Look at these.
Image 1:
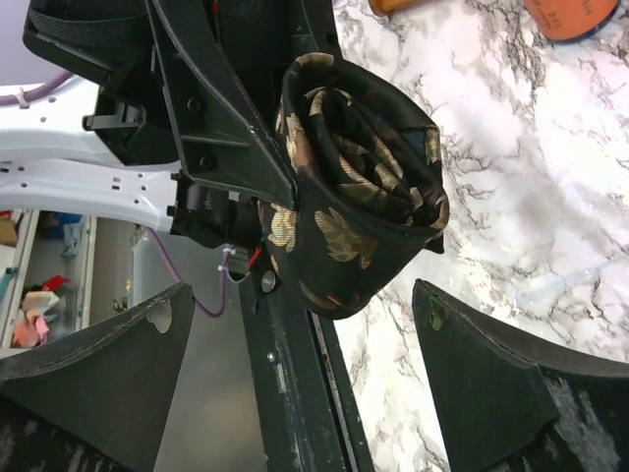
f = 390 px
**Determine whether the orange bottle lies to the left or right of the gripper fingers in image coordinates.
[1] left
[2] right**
[2]

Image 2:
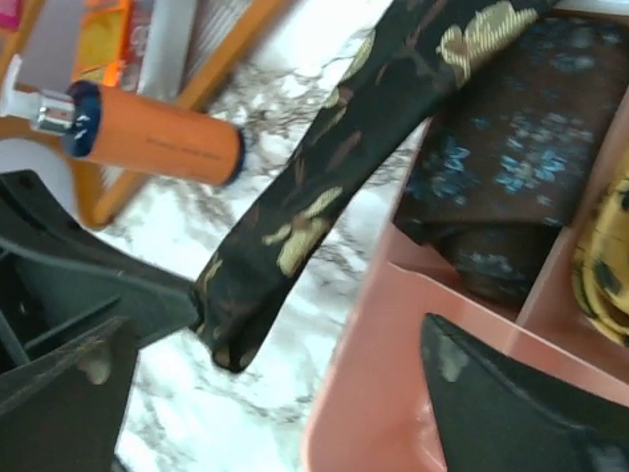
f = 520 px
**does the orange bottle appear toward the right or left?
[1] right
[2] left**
[2]

